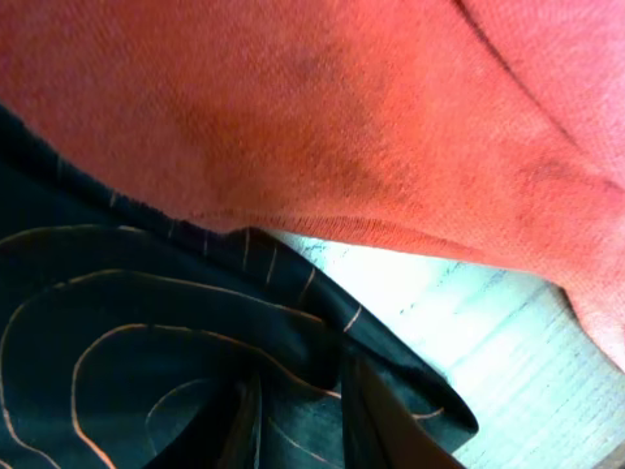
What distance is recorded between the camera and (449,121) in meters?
0.067

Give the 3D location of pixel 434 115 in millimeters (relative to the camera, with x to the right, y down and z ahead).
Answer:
(19, -18, 66)

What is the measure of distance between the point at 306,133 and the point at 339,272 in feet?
0.130

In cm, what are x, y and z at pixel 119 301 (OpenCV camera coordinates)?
(-3.8, 1.3, 8.2)

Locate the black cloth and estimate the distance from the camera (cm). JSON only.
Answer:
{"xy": [80, 325], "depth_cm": 8.1}

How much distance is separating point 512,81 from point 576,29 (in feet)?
0.034

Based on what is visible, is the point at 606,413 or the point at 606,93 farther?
the point at 606,413

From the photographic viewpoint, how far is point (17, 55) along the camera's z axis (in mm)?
50

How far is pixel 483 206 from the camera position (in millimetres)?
74

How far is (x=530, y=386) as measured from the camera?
0.425 feet

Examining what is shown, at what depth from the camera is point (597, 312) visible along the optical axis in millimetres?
109

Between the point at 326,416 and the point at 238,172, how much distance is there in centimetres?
7.0

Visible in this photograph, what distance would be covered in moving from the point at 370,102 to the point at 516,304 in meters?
0.077

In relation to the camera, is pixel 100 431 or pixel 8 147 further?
pixel 100 431

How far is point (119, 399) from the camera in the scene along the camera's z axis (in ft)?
0.294

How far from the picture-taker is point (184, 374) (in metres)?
0.092

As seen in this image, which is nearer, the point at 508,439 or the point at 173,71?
the point at 173,71

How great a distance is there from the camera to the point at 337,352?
99 mm
